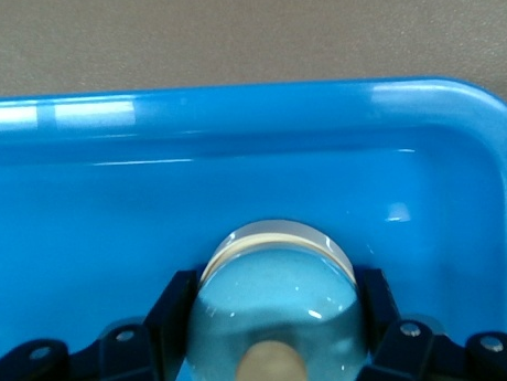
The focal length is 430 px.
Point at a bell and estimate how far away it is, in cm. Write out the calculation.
Pixel: (277, 308)
Opposite edges: (193, 307), (360, 307)
Size in the image = 360 − 193 = 167 px
Real size ≈ 5.2 cm
Distance from the camera = focal length × real size ÷ size in the image = 430 × 5.2 ÷ 167 = 13.4 cm
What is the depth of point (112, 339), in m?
0.110
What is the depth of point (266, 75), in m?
0.153
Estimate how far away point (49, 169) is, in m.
0.153
